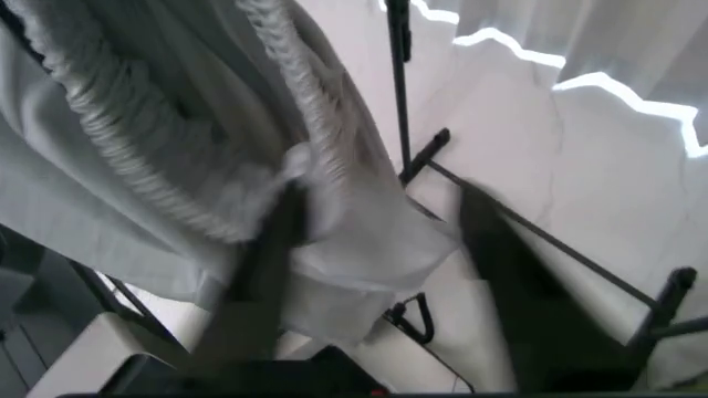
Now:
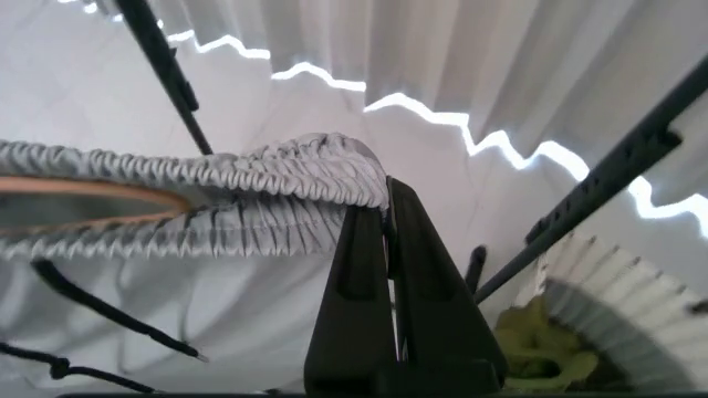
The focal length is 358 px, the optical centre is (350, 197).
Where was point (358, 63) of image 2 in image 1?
[559, 34]
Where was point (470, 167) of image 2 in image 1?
[687, 171]
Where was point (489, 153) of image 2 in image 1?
out of view
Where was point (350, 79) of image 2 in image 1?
[543, 50]
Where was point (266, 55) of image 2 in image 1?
[452, 19]
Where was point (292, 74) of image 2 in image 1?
[476, 40]
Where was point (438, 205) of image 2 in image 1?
[633, 208]
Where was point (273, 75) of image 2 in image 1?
[455, 40]
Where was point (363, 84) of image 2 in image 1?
[560, 59]
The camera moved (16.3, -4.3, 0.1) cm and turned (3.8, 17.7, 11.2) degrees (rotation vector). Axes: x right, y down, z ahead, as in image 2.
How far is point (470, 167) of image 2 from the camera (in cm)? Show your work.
Same point in image 1: (687, 171)
Lens distortion: too large to triangulate
Depth by eye ≈ 122.5 cm
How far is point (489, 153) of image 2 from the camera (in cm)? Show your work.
Same point in image 1: out of view, so can't triangulate
Depth by eye ≈ 125.6 cm
